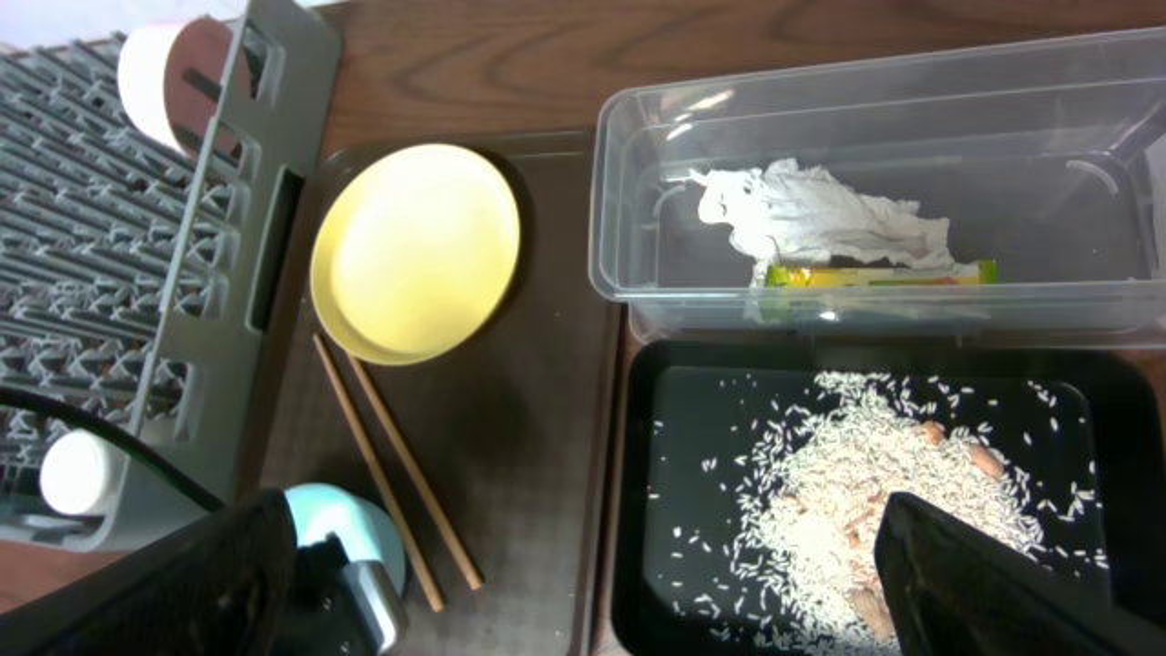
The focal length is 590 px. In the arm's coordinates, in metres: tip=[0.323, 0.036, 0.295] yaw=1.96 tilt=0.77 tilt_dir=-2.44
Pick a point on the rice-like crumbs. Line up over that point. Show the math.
Rice-like crumbs: pixel (846, 463)
Going straight down, the gripper lands at: (717, 516)
Offset right in the picture ≈ 0.078 m
Offset up in the picture ≈ 0.031 m
Picture right, in the arm's axes = (cos(yaw), sin(yaw)) = (cos(1.96), sin(1.96)) = (-0.379, 0.925)
Picture up, in the arm's axes = (-sin(yaw), cos(yaw)) = (-0.925, -0.379)
Move = offset right * picture right + offset up * picture up = 0.078 * (-0.379, 0.925) + 0.031 * (-0.925, -0.379) = (-0.058, 0.060) m
Goal = tip + move = (0.323, 0.036) + (-0.058, 0.060) = (0.265, 0.096) m
Length of the move = sqrt((-0.058)^2 + 0.060^2) = 0.083 m
Already lined up (within 0.02 m)? 0.083 >= 0.02, so no
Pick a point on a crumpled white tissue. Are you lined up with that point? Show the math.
Crumpled white tissue: pixel (800, 201)
Going straight down, the gripper lands at: (717, 516)
Offset right in the picture ≈ 0.067 m
Offset up in the picture ≈ 0.195 m
Picture right, in the arm's axes = (cos(yaw), sin(yaw)) = (cos(1.96), sin(1.96)) = (-0.379, 0.925)
Picture up, in the arm's axes = (-sin(yaw), cos(yaw)) = (-0.925, -0.379)
Move = offset right * picture right + offset up * picture up = 0.067 * (-0.379, 0.925) + 0.195 * (-0.925, -0.379) = (-0.206, -0.012) m
Goal = tip + move = (0.323, 0.036) + (-0.206, -0.012) = (0.117, 0.024) m
Length of the move = sqrt((-0.206)^2 + (-0.012)^2) = 0.206 m
Lined up (within 0.02 m)? 0.206 >= 0.02, so no
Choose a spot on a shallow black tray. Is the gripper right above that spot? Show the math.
Shallow black tray: pixel (1094, 420)
Going straight down, the gripper lands at: (717, 516)
Offset right in the picture ≈ 0.209 m
Offset up in the picture ≈ 0.051 m
Picture right, in the arm's axes = (cos(yaw), sin(yaw)) = (cos(1.96), sin(1.96)) = (-0.379, 0.925)
Picture up, in the arm's axes = (-sin(yaw), cos(yaw)) = (-0.925, -0.379)
Move = offset right * picture right + offset up * picture up = 0.209 * (-0.379, 0.925) + 0.051 * (-0.925, -0.379) = (-0.126, 0.174) m
Goal = tip + move = (0.323, 0.036) + (-0.126, 0.174) = (0.197, 0.210) m
Length of the move = sqrt((-0.126)^2 + 0.174^2) = 0.215 m
Lined up (within 0.02 m)? 0.215 >= 0.02, so no
